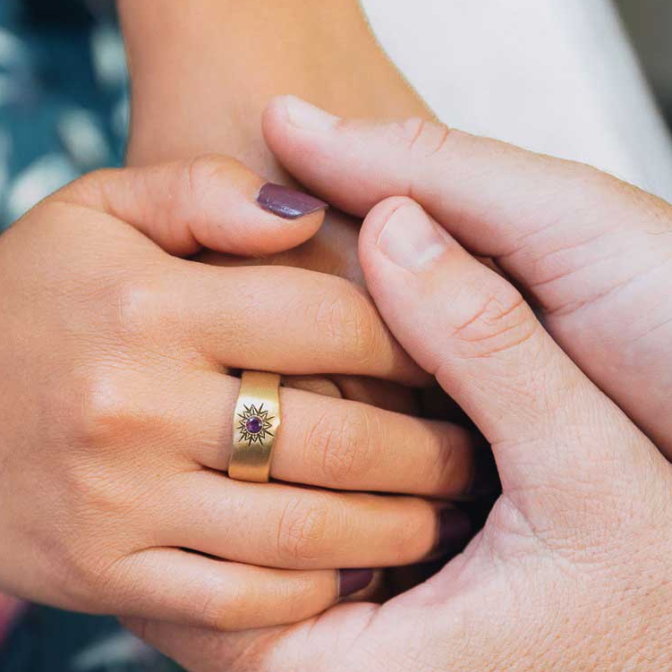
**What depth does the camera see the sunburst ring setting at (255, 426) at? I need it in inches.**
11.0 inches

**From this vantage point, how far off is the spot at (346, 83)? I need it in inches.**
12.5 inches

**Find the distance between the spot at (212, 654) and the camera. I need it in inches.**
11.9 inches

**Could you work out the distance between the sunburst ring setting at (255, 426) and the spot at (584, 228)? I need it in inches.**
2.8 inches

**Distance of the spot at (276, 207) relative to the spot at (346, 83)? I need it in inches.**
1.8 inches

